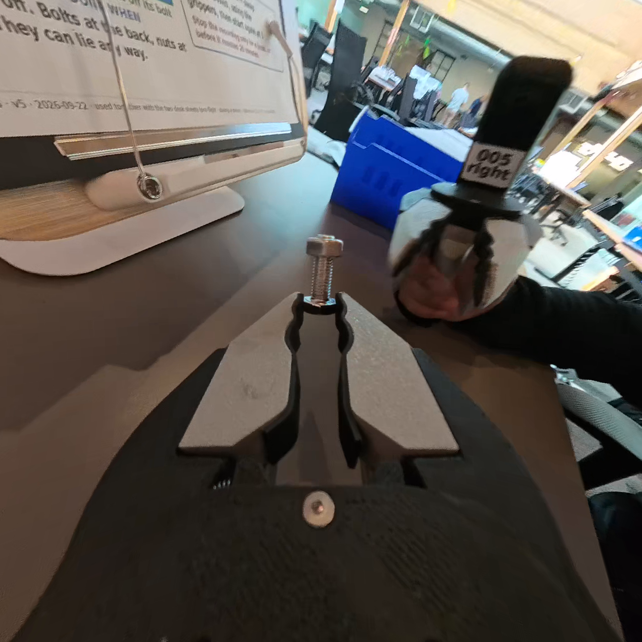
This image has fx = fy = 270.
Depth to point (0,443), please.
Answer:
The depth is 120 mm.
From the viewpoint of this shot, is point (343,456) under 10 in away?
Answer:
yes
